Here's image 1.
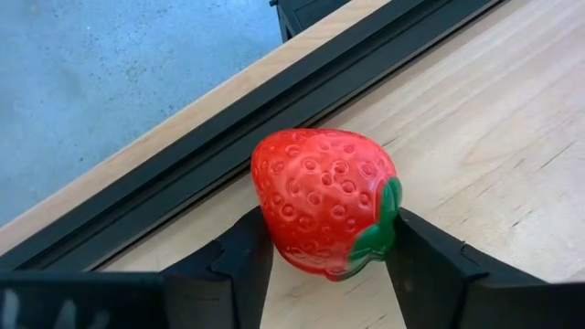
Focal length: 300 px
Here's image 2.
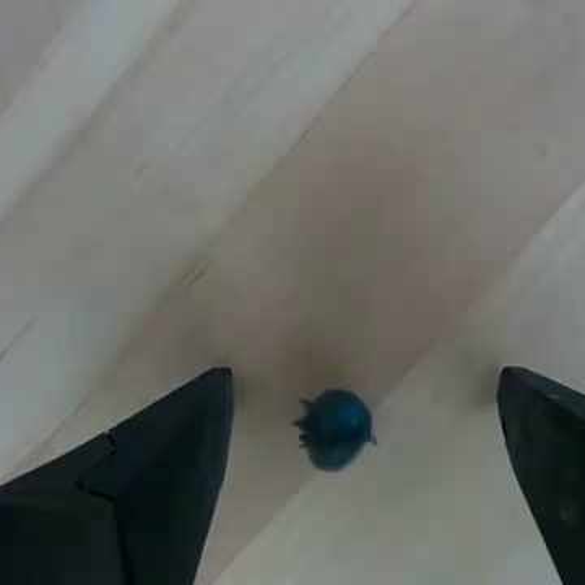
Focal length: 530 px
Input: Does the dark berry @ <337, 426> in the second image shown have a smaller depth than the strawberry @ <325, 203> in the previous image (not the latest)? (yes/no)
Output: no
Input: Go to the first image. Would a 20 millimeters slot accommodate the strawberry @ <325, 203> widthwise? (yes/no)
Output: no
